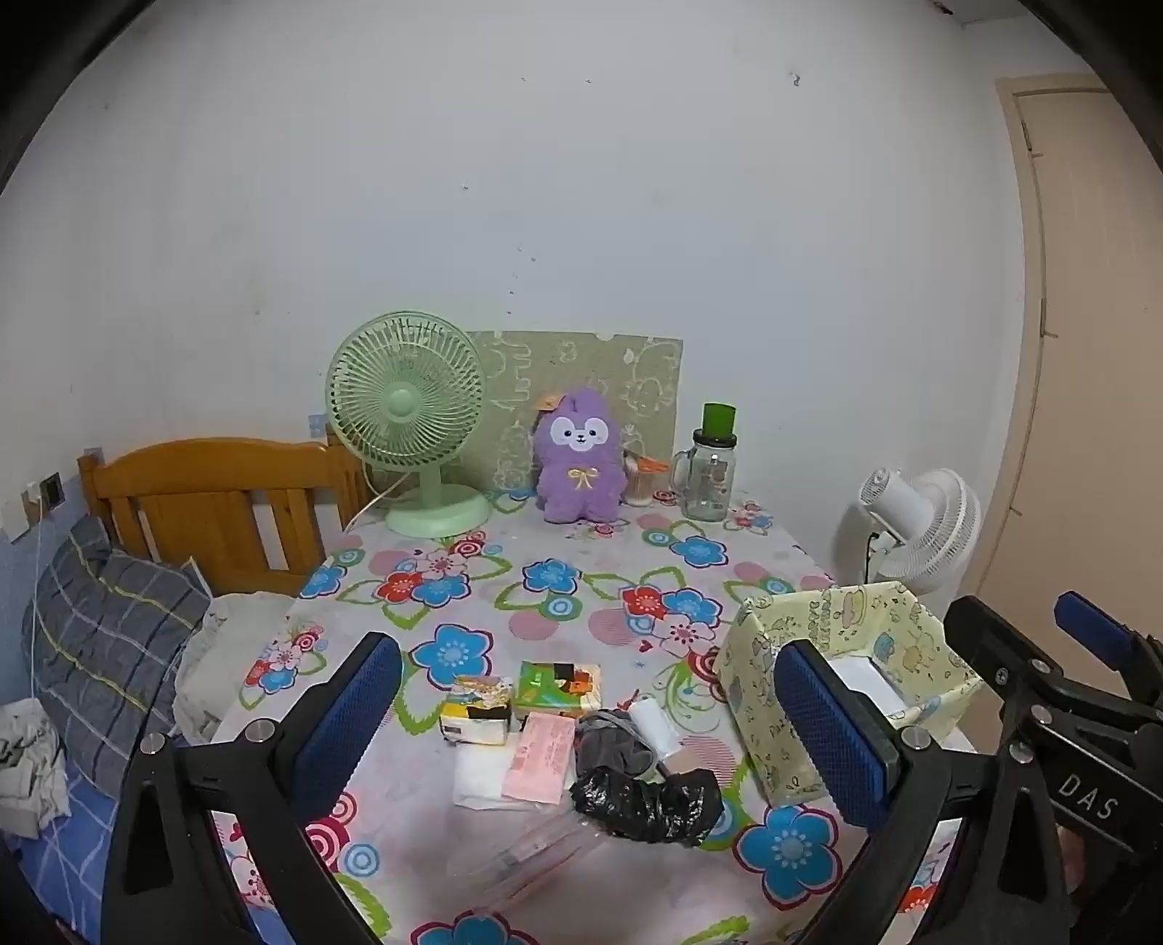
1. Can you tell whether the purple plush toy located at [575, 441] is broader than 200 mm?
No.
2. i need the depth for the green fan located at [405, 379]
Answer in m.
0.503 m.
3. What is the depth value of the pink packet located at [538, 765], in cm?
27.5 cm.
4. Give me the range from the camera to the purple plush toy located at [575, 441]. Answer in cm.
69.7 cm.
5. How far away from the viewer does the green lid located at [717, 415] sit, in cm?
67.2 cm.
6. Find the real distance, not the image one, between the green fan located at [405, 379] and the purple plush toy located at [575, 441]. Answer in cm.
28.7 cm.
